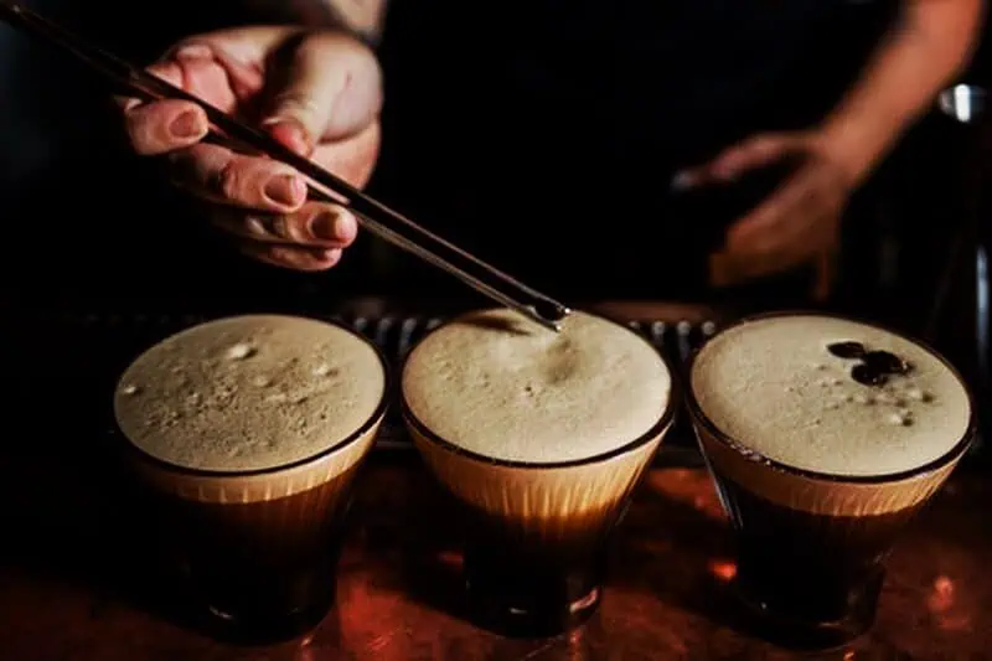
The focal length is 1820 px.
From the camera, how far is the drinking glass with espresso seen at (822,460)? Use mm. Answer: 545
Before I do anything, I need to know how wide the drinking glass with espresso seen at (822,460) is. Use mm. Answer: 78
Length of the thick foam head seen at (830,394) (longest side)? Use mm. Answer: 88
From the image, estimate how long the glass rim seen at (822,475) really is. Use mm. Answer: 89
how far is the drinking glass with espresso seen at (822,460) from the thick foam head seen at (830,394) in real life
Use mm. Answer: 35
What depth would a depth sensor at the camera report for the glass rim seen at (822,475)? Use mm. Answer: 541
